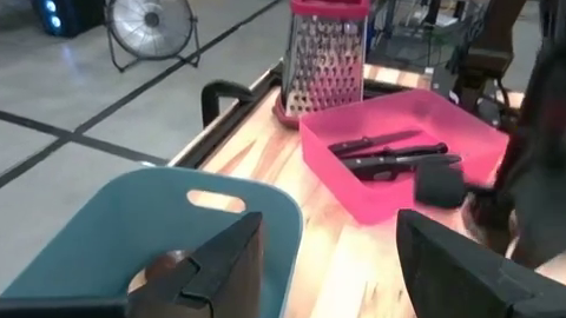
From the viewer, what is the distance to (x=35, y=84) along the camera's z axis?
261.7 centimetres

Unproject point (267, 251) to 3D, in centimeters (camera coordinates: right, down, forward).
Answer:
(-1.5, 9.2, 37.9)

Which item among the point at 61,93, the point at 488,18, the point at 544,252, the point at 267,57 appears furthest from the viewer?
the point at 267,57

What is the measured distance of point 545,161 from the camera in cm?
26.3

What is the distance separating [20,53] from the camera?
3013 millimetres

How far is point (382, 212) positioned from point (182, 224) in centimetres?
24.0

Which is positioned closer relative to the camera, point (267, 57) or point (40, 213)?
point (40, 213)

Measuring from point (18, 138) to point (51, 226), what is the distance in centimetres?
79.5

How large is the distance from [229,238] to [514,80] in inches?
135.29

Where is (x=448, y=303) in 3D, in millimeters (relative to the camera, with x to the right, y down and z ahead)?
(34, 30, 76)

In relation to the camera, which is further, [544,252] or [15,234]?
[15,234]

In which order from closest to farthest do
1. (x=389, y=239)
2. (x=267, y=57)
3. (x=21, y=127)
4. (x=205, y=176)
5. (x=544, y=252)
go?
(x=544, y=252) < (x=205, y=176) < (x=389, y=239) < (x=21, y=127) < (x=267, y=57)

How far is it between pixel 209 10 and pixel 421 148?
12.942ft

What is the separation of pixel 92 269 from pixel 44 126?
2.231 metres

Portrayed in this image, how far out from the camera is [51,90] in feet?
8.416

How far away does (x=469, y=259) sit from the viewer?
7.3cm

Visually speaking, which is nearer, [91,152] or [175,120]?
[91,152]

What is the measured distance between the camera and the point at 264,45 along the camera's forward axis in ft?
11.008

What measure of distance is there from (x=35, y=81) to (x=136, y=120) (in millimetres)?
932

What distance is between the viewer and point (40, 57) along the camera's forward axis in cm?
297.1

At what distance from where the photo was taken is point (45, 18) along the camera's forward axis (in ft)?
10.658

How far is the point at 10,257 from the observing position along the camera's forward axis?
1.465 m

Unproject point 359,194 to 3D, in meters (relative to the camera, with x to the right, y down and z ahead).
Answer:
(0.091, 0.043, 0.453)
